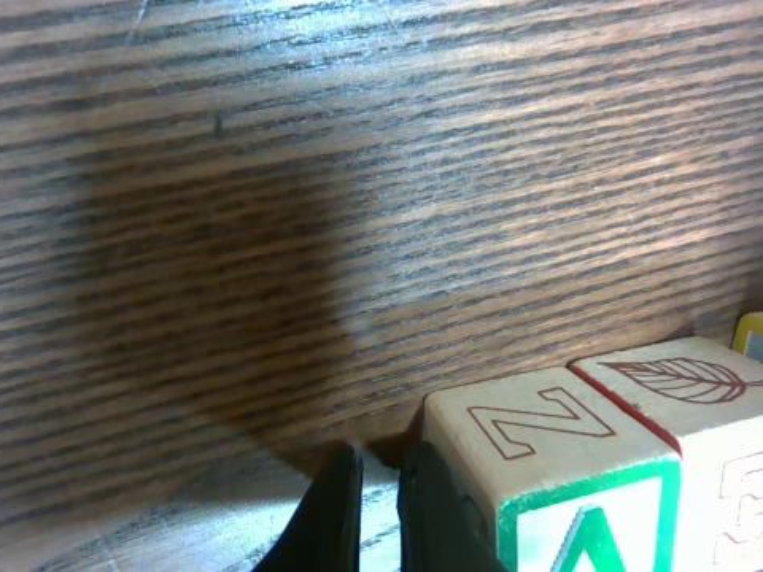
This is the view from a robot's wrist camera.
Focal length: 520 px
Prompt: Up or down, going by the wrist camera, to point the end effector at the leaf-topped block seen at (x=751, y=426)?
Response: up

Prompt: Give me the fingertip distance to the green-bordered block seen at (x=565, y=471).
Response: 37 millimeters

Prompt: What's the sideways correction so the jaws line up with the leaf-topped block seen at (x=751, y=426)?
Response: 57 millimeters right

